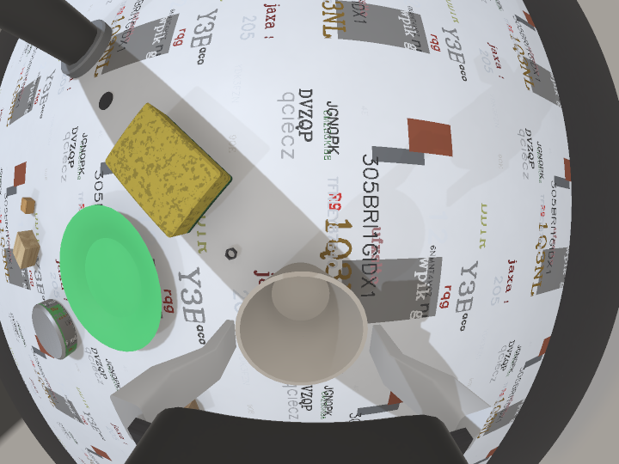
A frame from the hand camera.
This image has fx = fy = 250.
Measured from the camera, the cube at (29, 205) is 18.9 cm away.
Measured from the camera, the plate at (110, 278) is 21.2 cm away.
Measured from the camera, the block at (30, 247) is 18.7 cm away.
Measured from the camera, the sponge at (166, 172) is 17.2 cm away.
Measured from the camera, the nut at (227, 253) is 21.6 cm away.
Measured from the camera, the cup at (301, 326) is 21.4 cm away.
